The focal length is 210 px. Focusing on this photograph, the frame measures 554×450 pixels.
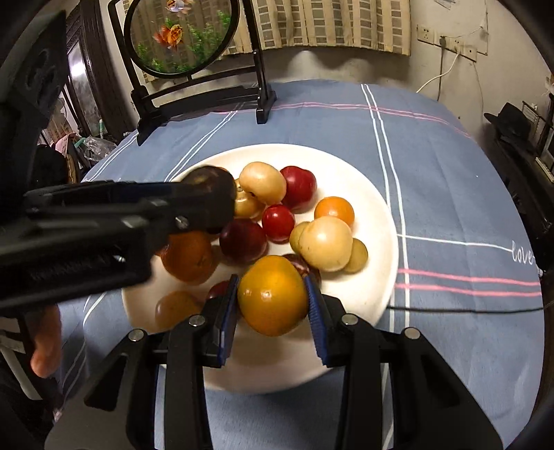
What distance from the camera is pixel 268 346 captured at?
13.7 cm

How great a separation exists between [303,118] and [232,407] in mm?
409

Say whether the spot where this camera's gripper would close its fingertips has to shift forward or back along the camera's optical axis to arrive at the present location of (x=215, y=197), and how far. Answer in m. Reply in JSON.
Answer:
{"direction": "back", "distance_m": 0.022}

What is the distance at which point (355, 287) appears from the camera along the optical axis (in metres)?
0.150

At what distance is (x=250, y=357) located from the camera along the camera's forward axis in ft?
0.430

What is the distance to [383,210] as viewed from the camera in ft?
0.541

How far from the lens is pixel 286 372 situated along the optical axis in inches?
4.25

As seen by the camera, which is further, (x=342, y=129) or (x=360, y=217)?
(x=342, y=129)

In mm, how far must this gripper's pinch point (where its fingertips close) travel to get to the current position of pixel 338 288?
58

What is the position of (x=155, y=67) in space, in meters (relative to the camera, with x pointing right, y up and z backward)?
(-0.287, 0.384, -0.346)

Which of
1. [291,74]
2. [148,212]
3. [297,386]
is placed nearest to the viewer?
[148,212]

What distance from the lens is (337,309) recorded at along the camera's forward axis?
0.278 ft

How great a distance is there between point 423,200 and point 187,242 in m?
0.238

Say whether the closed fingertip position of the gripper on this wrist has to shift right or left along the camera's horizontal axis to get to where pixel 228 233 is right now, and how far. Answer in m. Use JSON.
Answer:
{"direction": "left", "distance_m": 0.037}

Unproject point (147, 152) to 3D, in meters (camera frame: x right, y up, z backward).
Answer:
(-0.279, 0.163, -0.389)

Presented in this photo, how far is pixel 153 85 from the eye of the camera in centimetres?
100.6

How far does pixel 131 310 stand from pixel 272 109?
1.411ft

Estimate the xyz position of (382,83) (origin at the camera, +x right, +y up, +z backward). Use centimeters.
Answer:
(50.9, 67.4, -73.9)

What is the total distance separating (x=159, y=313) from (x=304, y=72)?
108.9 cm

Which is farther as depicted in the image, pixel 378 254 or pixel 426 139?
pixel 426 139

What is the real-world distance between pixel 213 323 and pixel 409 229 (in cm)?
18.8

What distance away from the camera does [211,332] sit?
0.239 feet

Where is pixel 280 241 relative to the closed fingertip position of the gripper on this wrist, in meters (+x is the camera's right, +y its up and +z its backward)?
(0.005, 0.023, -0.065)

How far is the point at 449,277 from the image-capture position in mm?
137

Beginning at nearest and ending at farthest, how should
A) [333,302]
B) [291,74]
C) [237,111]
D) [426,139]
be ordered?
[333,302], [426,139], [237,111], [291,74]

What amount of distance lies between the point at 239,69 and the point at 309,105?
0.550ft
